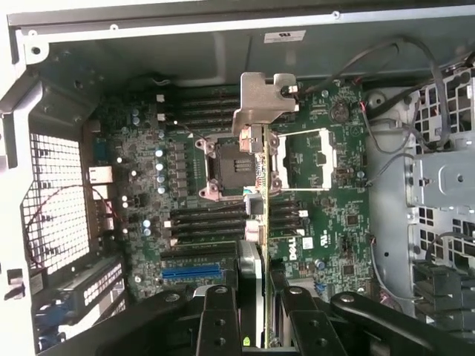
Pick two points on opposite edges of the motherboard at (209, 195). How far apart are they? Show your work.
Real span ≈ 28.6 cm
Opposite edges: (114, 199), (367, 189)
Span in the image = √((367 - 114)² + (199 - 189)²) = 253 px
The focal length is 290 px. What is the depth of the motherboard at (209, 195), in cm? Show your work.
Distance = focal length · real span / span in the image = 290 · 28.6 / 253 = 32.8 cm
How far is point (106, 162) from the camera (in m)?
0.325
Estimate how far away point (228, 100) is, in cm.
32.7
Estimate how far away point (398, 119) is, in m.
0.353
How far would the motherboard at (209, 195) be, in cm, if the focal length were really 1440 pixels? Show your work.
Distance = focal length · real span / span in the image = 1440 · 28.6 / 253 = 162.8 cm
